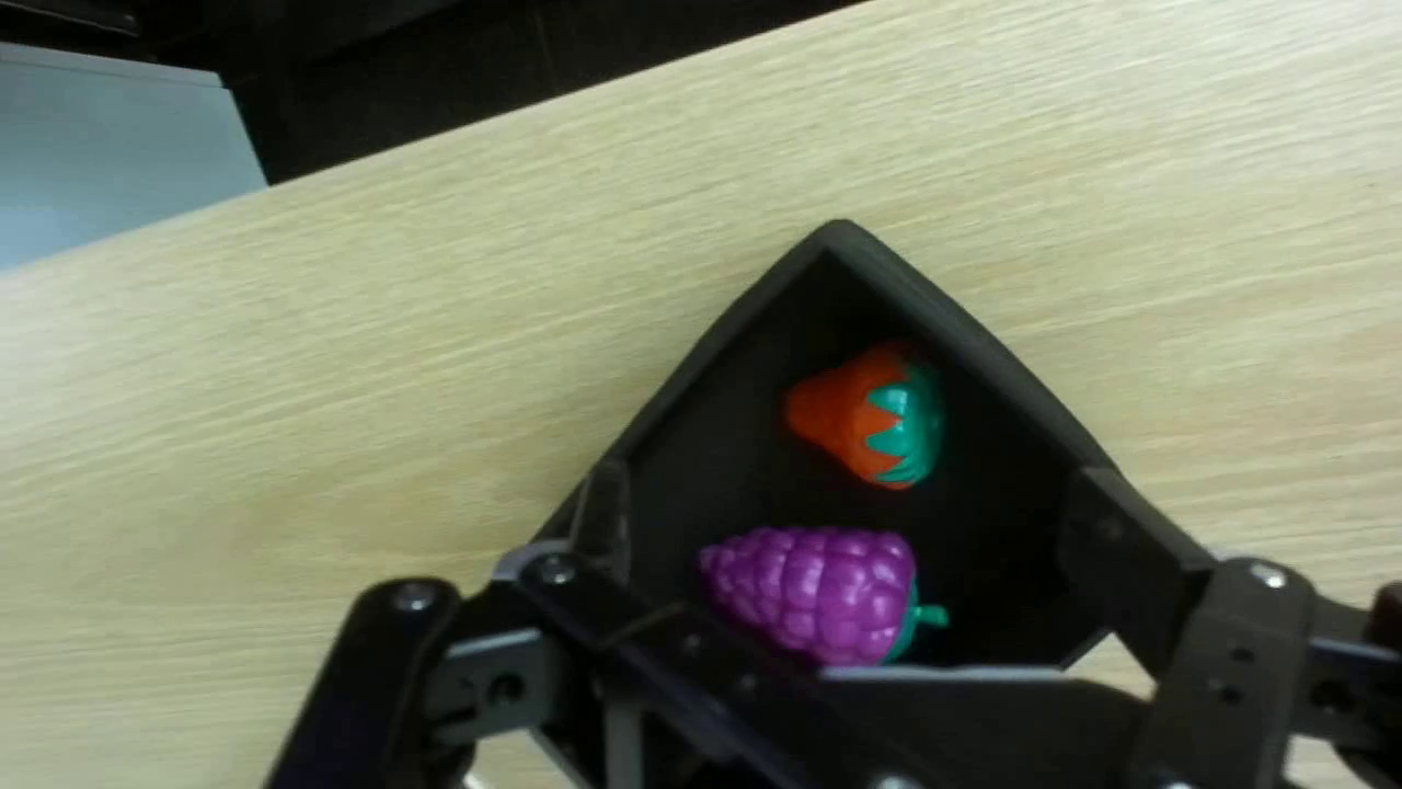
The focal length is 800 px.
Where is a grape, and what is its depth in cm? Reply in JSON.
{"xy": [809, 592], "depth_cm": 26.0}
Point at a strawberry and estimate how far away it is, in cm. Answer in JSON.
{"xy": [860, 418], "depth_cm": 24.7}
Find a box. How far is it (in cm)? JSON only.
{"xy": [952, 336], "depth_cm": 23.1}
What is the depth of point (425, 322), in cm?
30.6
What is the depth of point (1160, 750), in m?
0.075
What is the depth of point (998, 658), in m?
0.276
